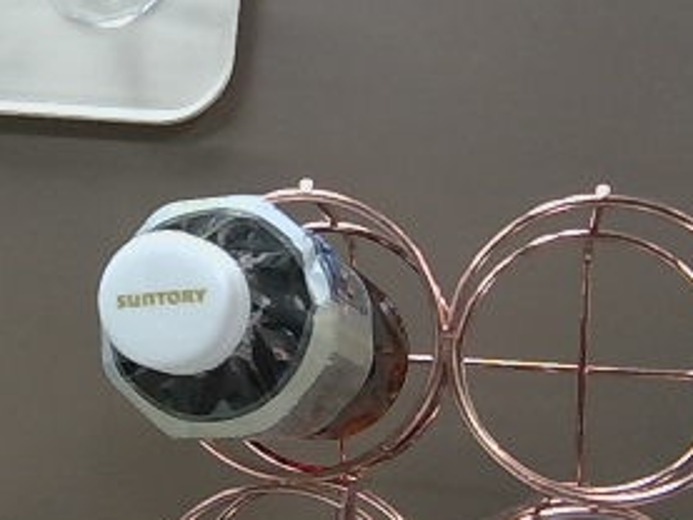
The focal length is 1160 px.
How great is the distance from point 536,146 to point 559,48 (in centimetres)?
4.8

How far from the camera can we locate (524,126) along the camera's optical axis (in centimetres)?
56.0

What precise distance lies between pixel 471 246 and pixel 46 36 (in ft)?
0.782

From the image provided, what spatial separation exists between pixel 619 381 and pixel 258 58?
0.753 feet

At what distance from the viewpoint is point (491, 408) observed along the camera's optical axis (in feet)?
1.784

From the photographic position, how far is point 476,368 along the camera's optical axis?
0.547 meters

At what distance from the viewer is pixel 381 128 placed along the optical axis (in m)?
0.565

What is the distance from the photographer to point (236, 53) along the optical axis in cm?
57.5

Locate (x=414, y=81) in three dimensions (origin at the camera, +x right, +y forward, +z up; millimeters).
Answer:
(32, 567, 86)

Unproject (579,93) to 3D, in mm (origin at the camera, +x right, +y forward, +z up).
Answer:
(108, 560, 78)

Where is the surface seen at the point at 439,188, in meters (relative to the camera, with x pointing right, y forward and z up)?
(0.043, 0.560, 0.034)

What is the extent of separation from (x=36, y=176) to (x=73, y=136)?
0.028 meters

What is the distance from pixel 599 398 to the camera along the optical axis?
21.31 inches

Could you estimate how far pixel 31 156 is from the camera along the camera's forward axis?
0.576 meters

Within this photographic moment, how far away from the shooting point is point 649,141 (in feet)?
1.820

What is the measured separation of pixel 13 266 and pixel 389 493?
215 millimetres

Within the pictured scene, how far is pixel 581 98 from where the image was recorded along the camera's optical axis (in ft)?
1.837

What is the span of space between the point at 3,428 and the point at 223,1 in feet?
0.781
